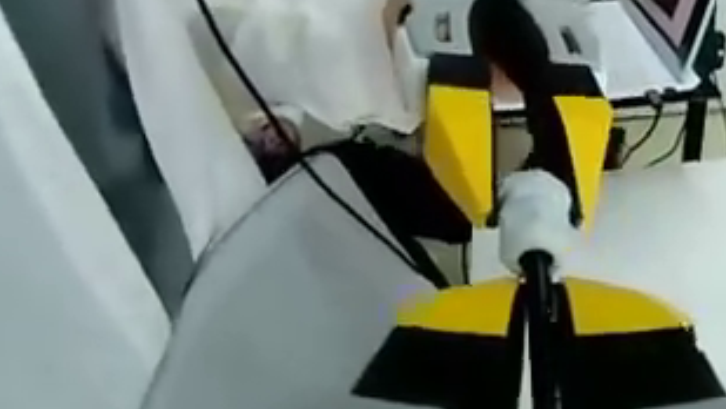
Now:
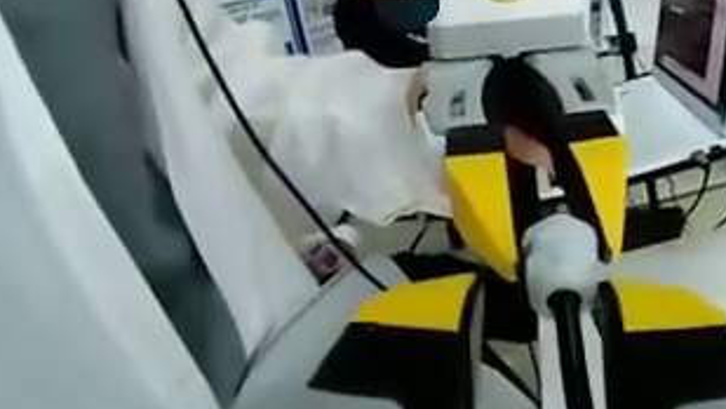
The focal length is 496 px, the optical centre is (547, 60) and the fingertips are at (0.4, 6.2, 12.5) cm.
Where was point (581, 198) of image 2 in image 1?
[560, 155]
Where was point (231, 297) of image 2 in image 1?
[180, 199]
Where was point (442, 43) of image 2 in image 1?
out of view
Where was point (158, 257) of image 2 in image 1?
[112, 165]
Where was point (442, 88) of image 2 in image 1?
[427, 6]
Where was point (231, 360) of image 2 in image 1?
[178, 266]
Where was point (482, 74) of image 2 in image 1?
out of view
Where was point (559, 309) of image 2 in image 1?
[531, 267]
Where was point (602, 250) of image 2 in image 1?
[575, 213]
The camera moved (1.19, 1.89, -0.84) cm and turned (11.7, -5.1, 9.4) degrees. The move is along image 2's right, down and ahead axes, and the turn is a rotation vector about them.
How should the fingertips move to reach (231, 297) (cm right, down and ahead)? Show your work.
In image 1: (180, 199)
Lens distortion: too large to triangulate
Depth by eye ≈ 22.5 cm
Right of the camera ≈ -18.7 cm
Down from the camera ≈ 14.1 cm
Offset = (right, down, depth) - fingertips = (-18.7, 14.1, 22.5) - (0.4, 6.2, 12.5) = (-19.1, 7.9, 10.0) cm
If I closed now, would that point be between the fingertips? no
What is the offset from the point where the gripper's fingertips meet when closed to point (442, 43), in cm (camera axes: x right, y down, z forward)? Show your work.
In image 1: out of view, so can't triangulate
Depth by eye ≈ 23.8 cm
Right of the camera = (x - centre x) · depth / focal length = (442 - 547) · 23.8 / 496 = -5.0 cm
Down from the camera = (y - centre y) · depth / focal length = (43 - 60) · 23.8 / 496 = -0.8 cm
Offset = (right, down, depth) - fingertips = (-5.0, -0.8, 23.8) - (0.4, 6.2, 12.5) = (-5.4, -7.0, 11.3) cm
If I closed now, would that point be between the fingertips? no
